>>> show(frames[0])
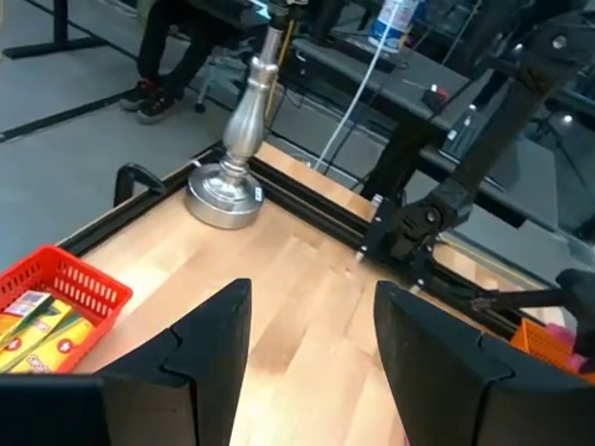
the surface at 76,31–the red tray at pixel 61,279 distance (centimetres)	340.9
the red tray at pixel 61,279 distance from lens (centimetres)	43.0
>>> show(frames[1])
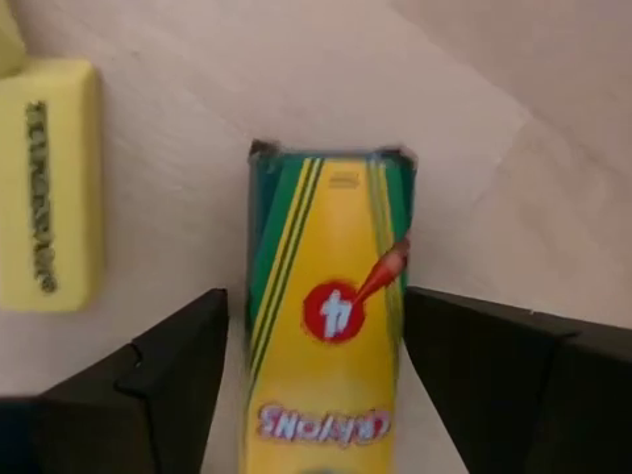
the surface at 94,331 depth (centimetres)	10.3
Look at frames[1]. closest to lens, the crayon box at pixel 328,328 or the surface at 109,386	surface at 109,386
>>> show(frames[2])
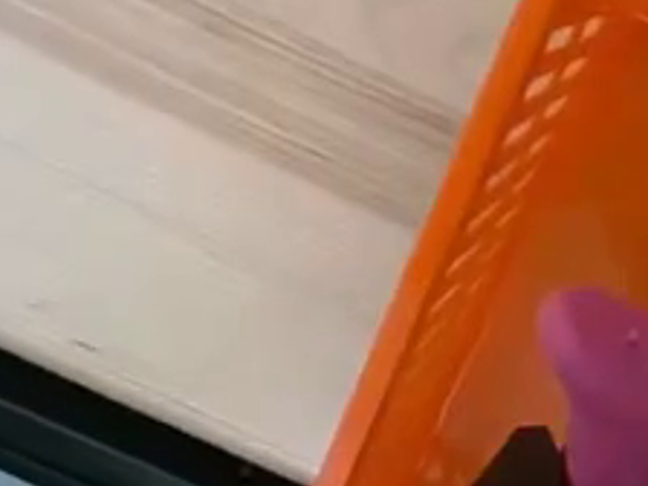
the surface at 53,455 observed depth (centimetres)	23.0
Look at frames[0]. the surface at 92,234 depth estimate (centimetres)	50.5
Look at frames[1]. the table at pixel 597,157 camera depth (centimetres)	11.9
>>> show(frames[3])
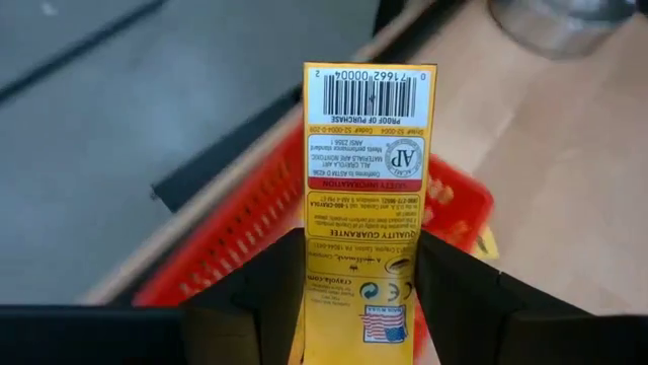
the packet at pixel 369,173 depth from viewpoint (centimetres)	9.3
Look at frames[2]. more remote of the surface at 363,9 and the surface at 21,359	surface at 21,359
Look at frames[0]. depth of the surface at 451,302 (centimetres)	69.9
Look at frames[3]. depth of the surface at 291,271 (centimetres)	8.0
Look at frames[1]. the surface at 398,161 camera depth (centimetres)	9.2
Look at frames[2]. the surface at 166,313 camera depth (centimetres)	21.1
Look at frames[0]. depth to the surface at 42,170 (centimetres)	180.9
